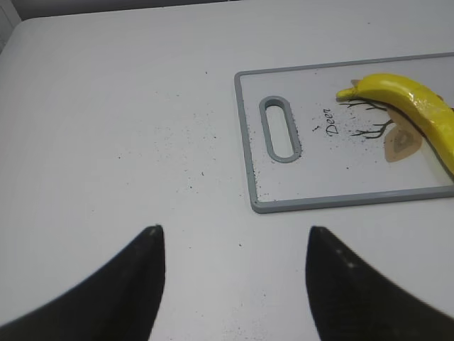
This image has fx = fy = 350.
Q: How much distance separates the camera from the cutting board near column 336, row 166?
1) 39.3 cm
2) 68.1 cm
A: 1) 39.3 cm
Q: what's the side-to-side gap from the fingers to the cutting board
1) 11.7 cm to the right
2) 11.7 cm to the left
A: 1) 11.7 cm to the right
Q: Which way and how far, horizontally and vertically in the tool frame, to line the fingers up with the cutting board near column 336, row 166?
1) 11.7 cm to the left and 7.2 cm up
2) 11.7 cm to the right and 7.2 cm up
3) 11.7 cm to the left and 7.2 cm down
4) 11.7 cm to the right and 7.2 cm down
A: 4) 11.7 cm to the right and 7.2 cm down
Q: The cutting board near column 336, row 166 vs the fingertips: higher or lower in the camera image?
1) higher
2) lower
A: 1) higher
